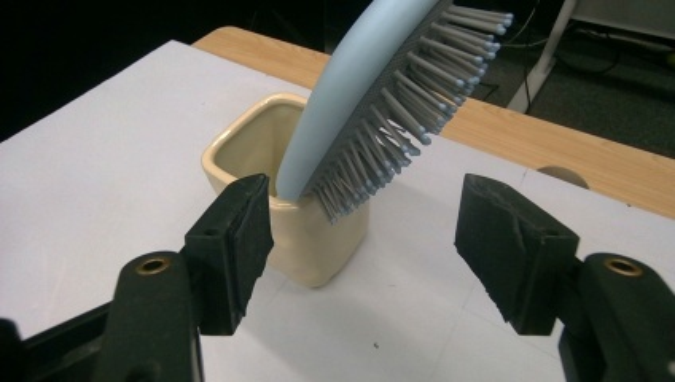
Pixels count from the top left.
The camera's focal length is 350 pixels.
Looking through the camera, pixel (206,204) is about 13 inches away.
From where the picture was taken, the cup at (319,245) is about 8 inches away.
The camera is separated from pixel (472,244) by 4 inches.
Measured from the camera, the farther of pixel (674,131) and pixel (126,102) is pixel (674,131).
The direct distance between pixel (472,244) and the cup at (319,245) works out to 5 inches.
